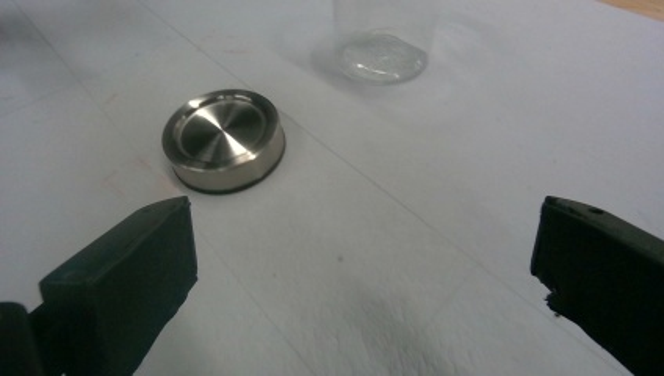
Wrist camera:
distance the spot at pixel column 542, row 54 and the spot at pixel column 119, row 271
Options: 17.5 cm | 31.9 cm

31.9 cm

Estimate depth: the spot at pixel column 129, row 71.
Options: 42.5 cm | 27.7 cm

27.7 cm

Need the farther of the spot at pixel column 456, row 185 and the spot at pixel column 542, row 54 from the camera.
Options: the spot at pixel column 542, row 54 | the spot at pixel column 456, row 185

the spot at pixel column 542, row 54

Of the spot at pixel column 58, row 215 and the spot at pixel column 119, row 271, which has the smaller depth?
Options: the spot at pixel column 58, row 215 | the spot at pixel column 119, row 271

the spot at pixel column 119, row 271

